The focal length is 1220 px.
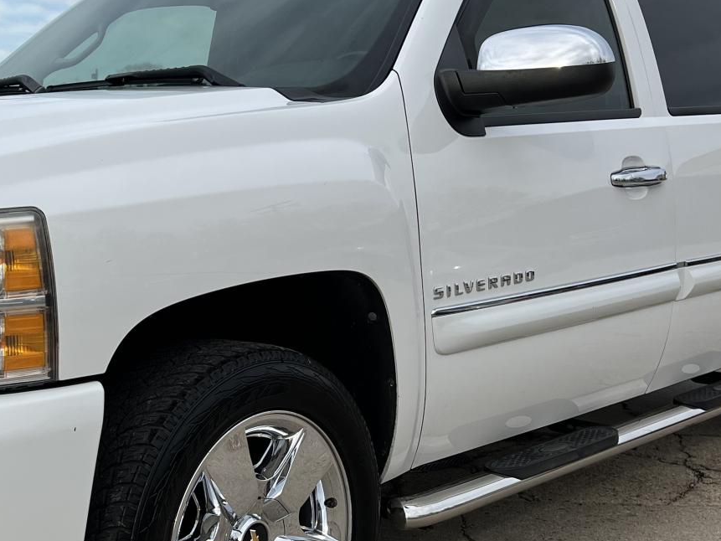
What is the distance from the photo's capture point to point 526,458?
131 inches

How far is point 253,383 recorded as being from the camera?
243 centimetres

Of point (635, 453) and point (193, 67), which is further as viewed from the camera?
point (635, 453)

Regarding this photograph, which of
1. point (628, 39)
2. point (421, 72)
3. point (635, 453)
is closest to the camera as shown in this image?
point (421, 72)

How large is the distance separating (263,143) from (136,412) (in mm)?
637

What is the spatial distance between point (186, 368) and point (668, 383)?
209 cm

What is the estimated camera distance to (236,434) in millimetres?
2458

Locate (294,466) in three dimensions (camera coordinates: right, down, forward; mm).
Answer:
(-144, 424, 2616)

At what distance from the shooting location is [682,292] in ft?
12.5

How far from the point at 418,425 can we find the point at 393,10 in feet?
3.38

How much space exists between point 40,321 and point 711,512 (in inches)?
113

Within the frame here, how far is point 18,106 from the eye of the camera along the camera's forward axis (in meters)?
2.60

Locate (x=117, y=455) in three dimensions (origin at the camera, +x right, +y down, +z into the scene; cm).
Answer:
(-46, 35, 225)

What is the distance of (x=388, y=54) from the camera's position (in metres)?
2.97

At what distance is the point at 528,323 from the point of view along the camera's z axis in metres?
3.19

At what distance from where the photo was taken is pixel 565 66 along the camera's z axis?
9.61ft

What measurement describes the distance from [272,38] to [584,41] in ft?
2.55

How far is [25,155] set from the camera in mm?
2166

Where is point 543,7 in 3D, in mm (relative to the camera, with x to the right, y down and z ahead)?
(509, -743, 3557)

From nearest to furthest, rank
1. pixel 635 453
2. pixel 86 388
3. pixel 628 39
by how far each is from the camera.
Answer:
pixel 86 388
pixel 628 39
pixel 635 453

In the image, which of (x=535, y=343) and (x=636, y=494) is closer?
(x=535, y=343)

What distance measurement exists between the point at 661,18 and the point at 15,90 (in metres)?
2.07

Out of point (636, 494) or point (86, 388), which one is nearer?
point (86, 388)
